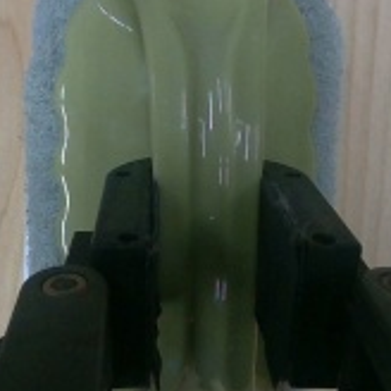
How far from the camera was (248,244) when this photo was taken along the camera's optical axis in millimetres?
97

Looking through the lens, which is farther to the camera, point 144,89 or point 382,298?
point 144,89

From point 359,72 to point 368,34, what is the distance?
0.012 meters

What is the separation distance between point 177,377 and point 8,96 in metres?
0.161

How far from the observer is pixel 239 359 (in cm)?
9.8

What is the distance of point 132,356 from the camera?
8.1 cm

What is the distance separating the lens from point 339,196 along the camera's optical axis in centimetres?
17.6

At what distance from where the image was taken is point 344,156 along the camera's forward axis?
0.174 metres

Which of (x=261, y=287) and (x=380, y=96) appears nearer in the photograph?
(x=261, y=287)

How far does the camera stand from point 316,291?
7.9 centimetres

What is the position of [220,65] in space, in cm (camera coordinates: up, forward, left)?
(2.4, 9.5, -0.4)

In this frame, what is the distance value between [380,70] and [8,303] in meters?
0.178

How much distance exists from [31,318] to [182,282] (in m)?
0.036

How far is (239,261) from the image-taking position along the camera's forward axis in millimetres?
97

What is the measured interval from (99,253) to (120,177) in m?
0.024

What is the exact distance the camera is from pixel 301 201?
0.090 m

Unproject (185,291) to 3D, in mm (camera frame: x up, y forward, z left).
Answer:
(-18, 97, 2)

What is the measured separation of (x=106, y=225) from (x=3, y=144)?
158mm

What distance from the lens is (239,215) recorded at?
0.316ft

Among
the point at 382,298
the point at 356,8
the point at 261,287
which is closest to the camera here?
the point at 382,298

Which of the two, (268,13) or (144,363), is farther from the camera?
(268,13)

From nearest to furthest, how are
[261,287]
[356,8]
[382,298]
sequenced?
[382,298] < [261,287] < [356,8]

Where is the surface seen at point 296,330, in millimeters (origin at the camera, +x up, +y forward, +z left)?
(-21, 81, -15)
